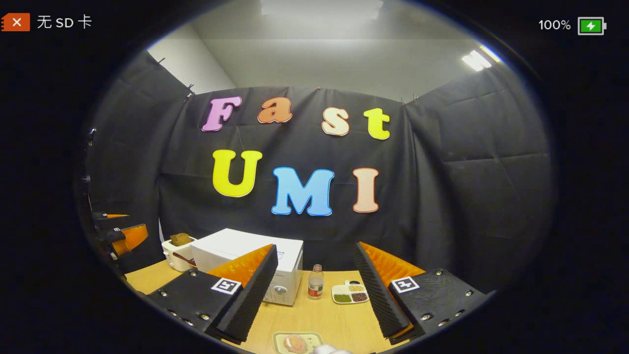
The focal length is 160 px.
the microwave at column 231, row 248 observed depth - 483 millimeters.
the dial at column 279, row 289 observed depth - 394 millimeters.
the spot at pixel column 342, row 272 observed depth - 724 millimeters.
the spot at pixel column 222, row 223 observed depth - 869 millimeters.
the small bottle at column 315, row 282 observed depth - 477 millimeters.
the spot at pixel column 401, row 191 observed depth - 951 millimeters.
